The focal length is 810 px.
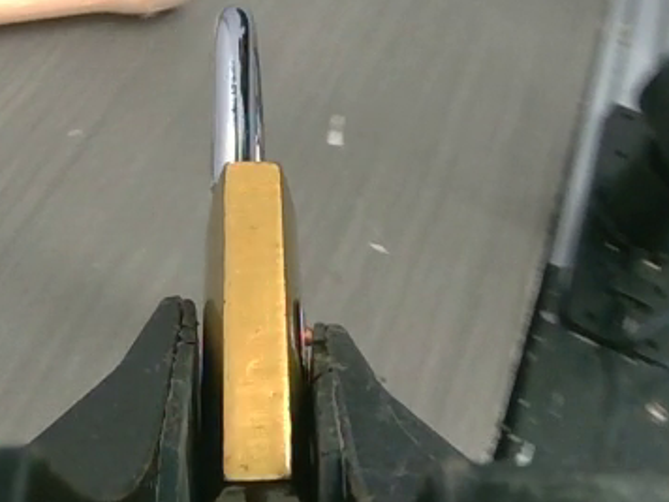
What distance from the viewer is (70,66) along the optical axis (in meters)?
0.500

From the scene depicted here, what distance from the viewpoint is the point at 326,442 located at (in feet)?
0.300

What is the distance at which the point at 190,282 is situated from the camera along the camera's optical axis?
0.445 meters

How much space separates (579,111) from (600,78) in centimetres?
4.3

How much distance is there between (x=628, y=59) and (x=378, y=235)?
29.1cm

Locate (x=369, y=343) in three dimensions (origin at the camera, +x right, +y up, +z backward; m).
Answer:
(0.018, -0.051, -0.454)

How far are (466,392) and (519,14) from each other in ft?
1.096

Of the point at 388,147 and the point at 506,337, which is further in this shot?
the point at 388,147

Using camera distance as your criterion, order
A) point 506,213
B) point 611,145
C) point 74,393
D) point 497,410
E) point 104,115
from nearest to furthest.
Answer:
point 74,393, point 497,410, point 104,115, point 506,213, point 611,145

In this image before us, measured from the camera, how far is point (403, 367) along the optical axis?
453mm

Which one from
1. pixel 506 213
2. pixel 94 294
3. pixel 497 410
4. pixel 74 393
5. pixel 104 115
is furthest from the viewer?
pixel 506 213

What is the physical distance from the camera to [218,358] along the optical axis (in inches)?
4.22

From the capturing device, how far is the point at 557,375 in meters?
0.473

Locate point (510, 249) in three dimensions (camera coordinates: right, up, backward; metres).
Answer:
(0.109, 0.001, -0.517)

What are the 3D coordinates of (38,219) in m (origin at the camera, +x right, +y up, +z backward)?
(-0.164, 0.018, -0.439)

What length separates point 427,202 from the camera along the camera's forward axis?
20.44 inches

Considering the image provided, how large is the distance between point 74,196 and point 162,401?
385 mm

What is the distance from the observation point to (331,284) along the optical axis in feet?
1.534

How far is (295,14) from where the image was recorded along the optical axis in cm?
57.9

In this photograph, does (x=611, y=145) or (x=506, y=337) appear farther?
(x=611, y=145)

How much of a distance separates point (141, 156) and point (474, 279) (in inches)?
8.38

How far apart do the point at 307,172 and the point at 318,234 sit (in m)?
0.046
